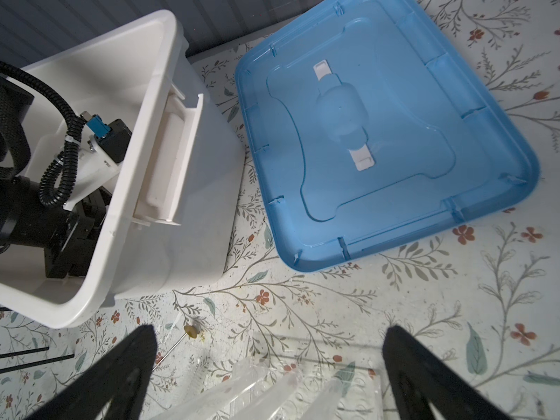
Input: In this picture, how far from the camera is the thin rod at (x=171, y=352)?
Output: Looks like 29.8 cm.
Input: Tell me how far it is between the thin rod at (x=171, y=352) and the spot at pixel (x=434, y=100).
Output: Estimated: 41.5 cm.
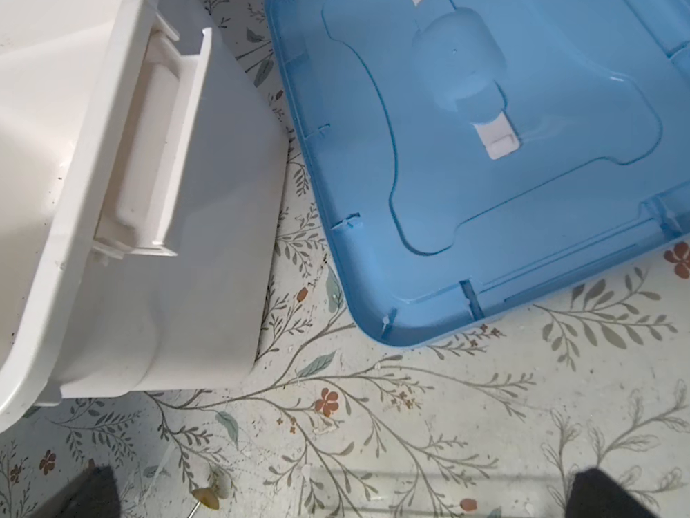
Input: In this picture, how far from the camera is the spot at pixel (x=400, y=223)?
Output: Looks like 30.1 cm.
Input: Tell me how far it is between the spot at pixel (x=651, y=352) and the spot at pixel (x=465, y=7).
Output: Estimated: 23.9 cm.
